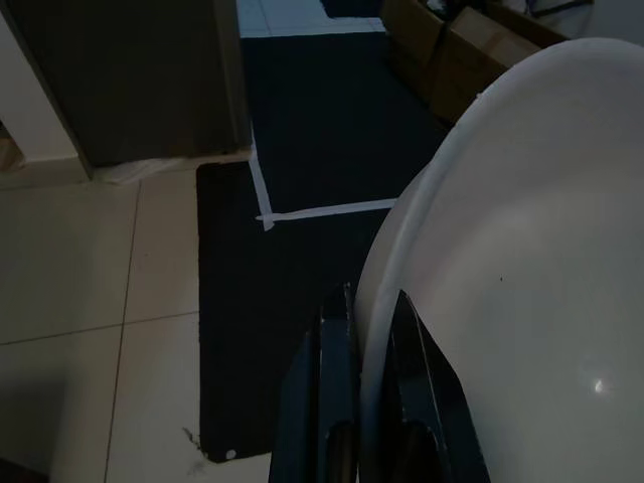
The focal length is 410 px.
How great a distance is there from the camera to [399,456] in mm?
66

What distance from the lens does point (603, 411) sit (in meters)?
0.124

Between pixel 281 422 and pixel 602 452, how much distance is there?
0.111 metres

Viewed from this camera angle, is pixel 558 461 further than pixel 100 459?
No

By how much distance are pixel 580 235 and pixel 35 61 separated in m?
1.147

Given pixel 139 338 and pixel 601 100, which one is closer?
pixel 601 100

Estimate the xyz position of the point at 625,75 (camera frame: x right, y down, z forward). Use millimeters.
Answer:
(71, -40, 95)

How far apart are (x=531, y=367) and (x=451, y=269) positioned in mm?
42

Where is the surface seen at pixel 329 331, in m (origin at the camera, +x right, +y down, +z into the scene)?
(0.001, 0.017, 0.077)

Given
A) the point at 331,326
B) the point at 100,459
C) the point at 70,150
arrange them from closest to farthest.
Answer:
the point at 331,326, the point at 100,459, the point at 70,150

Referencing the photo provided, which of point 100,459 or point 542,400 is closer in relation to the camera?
point 542,400

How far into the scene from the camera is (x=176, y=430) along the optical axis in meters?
0.738

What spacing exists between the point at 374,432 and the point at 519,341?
0.246 feet

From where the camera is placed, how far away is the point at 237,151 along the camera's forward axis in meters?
1.216

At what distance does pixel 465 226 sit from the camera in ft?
0.391

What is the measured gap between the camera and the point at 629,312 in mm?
132

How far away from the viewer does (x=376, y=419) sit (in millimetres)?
73

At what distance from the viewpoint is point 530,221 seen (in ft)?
0.410

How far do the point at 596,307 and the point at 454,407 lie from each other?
0.088 meters

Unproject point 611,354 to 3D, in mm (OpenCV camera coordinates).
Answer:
(90, 35, 127)

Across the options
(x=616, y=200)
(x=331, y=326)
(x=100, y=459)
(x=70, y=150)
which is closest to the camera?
(x=331, y=326)

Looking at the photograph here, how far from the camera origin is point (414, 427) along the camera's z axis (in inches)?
2.52

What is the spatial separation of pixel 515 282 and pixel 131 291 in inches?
36.61
